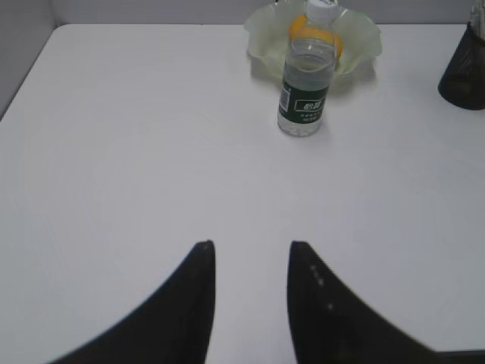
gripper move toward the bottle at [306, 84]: Right: 0.070m, up: 0.008m and forward: 0.340m
